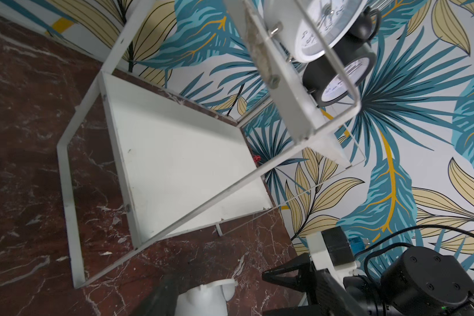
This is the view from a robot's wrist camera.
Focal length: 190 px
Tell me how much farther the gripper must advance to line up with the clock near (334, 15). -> The clock near (334, 15): 15.5 cm.
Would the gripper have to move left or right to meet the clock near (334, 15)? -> Hmm, right.
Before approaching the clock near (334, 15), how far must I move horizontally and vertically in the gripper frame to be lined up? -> Move the gripper 8.0 cm right and 12.8 cm up.
